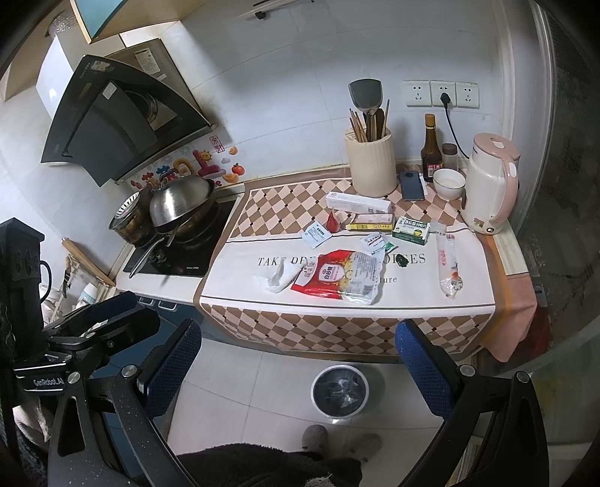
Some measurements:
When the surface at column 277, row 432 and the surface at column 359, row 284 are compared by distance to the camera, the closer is the surface at column 359, row 284.
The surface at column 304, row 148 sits 797 mm from the camera.
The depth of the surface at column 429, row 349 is 82 mm.
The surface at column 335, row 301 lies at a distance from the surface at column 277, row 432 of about 971 mm.
